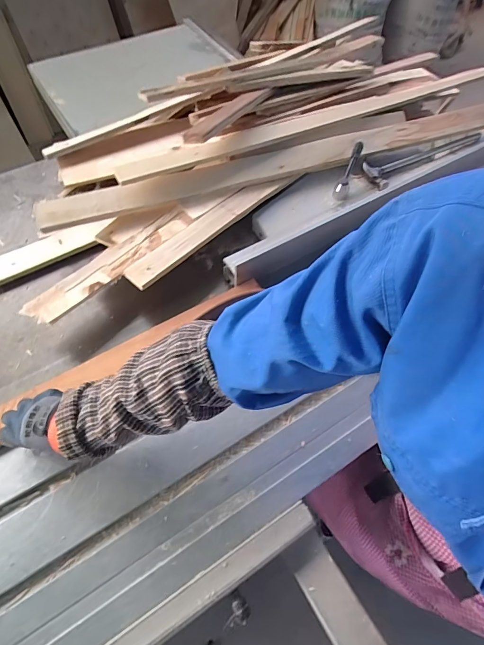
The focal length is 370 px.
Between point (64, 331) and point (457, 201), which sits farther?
point (64, 331)

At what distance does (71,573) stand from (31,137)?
2.268 m

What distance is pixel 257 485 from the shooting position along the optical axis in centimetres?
57.0

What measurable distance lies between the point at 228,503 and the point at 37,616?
28.1 centimetres

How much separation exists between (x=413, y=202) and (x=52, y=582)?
2.046ft

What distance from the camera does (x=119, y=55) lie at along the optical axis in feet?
3.869

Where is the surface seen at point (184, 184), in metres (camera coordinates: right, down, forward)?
(-0.117, -0.281, 0.752)

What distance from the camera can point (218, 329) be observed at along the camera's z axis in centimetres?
36.2

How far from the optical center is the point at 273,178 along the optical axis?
813 millimetres

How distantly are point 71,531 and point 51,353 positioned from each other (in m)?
0.295

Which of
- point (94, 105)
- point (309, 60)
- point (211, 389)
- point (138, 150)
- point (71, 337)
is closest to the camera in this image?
point (211, 389)

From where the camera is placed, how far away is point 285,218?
2.568 feet

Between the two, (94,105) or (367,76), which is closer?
(367,76)

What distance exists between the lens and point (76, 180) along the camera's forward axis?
79.8 centimetres

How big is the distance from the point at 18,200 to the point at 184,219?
423 millimetres

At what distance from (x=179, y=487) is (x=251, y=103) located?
826 millimetres

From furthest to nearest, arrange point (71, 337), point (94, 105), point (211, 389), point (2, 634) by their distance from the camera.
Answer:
point (94, 105)
point (71, 337)
point (2, 634)
point (211, 389)

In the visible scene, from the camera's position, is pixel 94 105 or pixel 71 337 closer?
pixel 71 337

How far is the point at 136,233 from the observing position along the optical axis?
72.8 centimetres

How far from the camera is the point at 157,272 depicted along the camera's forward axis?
0.677 meters

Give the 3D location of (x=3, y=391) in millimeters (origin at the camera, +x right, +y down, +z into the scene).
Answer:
(-404, 118, 627)

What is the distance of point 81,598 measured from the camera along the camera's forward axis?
1.617 ft

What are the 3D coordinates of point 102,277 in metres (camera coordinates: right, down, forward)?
(-0.252, -0.081, 0.669)
